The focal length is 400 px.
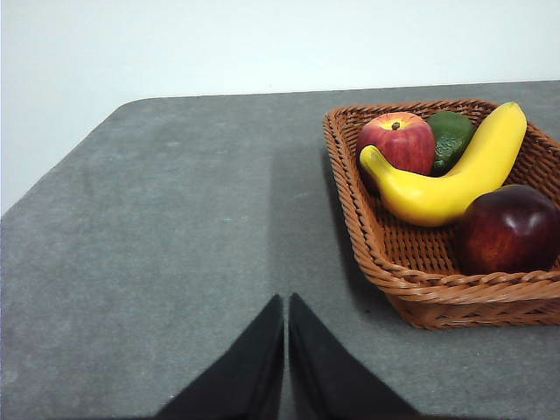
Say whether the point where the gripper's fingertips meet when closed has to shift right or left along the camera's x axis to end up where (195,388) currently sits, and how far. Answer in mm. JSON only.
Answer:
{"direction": "left", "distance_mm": 18}

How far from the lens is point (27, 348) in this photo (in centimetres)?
25.3

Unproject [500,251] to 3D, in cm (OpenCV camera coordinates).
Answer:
(13.6, 2.6, 25.3)

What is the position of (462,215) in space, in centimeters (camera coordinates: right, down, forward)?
(12.4, 0.4, 28.0)

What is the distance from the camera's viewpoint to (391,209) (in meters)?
0.308

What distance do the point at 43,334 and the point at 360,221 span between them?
0.220 meters

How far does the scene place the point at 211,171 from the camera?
1.482 ft

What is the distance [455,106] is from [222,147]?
27.7 centimetres

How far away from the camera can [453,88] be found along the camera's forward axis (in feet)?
2.211

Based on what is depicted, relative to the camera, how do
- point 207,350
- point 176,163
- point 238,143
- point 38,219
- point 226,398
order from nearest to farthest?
point 226,398, point 207,350, point 38,219, point 176,163, point 238,143

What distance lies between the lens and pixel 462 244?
27.6cm

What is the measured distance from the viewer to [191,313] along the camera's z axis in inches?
10.74

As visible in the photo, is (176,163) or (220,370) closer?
(220,370)

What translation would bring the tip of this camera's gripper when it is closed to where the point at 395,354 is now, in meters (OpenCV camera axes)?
(0.065, 0.057, 0.116)

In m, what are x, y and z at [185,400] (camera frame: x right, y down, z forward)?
(-0.018, 0.034, 0.071)

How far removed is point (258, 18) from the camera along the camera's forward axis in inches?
24.72

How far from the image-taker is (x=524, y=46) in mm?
667

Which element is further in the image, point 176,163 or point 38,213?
point 176,163

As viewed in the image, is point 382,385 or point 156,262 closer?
point 382,385

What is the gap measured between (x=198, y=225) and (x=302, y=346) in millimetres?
285

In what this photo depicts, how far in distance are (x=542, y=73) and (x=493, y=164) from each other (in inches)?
19.82

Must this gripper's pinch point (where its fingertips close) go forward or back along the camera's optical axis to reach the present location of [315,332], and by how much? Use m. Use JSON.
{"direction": "back", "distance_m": 0.027}

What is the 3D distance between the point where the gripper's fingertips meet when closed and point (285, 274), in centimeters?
18.1

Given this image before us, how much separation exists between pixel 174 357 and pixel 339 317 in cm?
10.7

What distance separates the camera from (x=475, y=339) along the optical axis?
0.247 metres

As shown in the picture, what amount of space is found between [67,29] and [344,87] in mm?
455

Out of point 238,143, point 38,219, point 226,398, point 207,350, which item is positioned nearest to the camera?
point 226,398
